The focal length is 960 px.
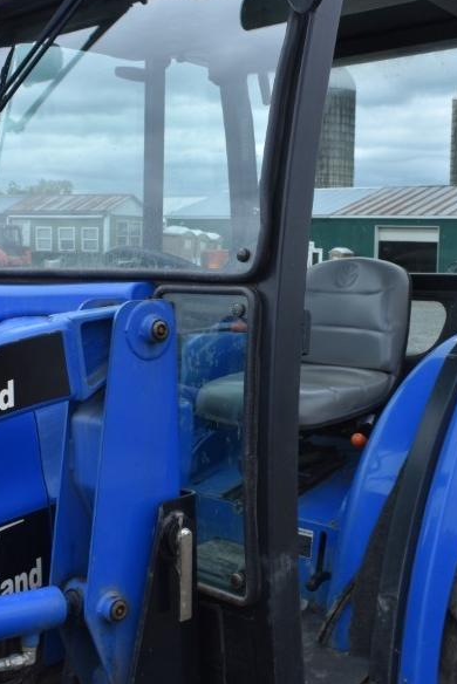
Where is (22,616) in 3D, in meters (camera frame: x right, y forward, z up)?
(-0.36, 1.68, -0.48)

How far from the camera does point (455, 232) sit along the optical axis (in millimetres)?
3043

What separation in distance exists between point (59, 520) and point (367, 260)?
1.66m

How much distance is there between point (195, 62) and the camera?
226 centimetres

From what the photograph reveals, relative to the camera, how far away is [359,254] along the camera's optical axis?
10.8ft

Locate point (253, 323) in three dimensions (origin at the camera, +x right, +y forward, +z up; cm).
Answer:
(5, 186, 3)

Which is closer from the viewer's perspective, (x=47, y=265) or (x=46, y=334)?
(x=46, y=334)

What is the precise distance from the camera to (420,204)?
3139 millimetres

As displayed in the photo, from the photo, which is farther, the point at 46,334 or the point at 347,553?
the point at 347,553

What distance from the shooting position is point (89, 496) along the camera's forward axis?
6.05 ft

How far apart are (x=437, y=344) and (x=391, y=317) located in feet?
0.70

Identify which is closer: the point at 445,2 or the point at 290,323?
the point at 290,323

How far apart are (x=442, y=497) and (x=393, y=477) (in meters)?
0.16

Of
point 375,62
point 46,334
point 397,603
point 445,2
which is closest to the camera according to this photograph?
point 46,334

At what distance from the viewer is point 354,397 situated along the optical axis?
274cm

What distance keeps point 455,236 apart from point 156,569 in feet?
5.53

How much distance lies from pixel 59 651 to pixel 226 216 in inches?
38.1

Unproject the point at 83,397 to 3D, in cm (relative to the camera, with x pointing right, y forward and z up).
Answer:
(-27, 182, -10)

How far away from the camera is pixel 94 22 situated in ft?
7.57

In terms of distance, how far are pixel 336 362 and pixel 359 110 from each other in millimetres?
810

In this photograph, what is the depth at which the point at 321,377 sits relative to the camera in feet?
9.58

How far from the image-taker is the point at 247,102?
211 cm

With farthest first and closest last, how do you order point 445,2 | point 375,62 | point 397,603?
point 375,62 → point 445,2 → point 397,603
